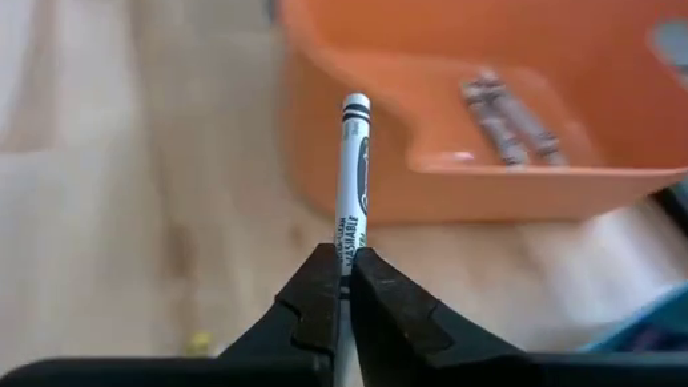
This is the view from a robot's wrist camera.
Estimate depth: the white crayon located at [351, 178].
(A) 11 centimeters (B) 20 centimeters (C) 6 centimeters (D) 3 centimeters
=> (A)
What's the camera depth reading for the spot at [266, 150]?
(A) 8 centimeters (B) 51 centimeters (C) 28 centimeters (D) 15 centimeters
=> (C)
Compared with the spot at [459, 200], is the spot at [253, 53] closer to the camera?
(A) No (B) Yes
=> (A)
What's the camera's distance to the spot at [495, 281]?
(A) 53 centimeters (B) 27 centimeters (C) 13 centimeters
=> (B)
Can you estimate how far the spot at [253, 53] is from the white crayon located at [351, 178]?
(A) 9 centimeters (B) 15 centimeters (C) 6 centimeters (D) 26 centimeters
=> (D)
